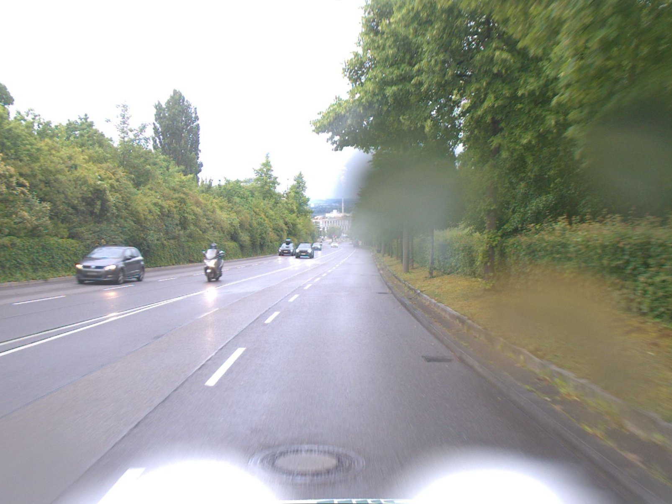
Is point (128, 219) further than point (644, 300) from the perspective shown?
Yes

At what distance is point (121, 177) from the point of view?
39.7 meters

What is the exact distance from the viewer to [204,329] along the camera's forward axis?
505 inches

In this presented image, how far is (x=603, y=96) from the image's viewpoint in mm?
6799

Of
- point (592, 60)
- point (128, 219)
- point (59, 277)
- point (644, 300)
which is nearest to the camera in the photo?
point (592, 60)

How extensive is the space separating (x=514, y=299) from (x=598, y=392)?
24.5 feet

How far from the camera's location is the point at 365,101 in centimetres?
1499

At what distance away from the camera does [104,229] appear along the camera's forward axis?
32701 millimetres

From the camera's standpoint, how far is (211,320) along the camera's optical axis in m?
14.2

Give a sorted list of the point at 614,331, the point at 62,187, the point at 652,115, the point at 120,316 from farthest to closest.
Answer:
the point at 62,187
the point at 120,316
the point at 614,331
the point at 652,115

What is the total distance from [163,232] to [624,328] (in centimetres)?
3789

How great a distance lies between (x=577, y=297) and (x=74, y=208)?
26528 millimetres

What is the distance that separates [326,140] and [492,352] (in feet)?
26.9

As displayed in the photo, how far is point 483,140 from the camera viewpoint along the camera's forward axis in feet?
54.7

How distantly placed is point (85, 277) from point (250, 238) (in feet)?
152

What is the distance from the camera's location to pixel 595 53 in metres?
5.69

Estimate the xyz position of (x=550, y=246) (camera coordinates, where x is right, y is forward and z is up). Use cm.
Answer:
(389, 1232, 10)

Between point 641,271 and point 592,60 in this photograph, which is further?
point 641,271

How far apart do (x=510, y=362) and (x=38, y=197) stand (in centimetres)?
2627

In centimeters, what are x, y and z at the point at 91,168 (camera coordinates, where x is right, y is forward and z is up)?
(-1312, 3640, 429)

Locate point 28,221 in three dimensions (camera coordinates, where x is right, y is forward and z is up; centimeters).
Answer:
(-1188, 2616, 111)

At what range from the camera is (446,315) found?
14221 mm
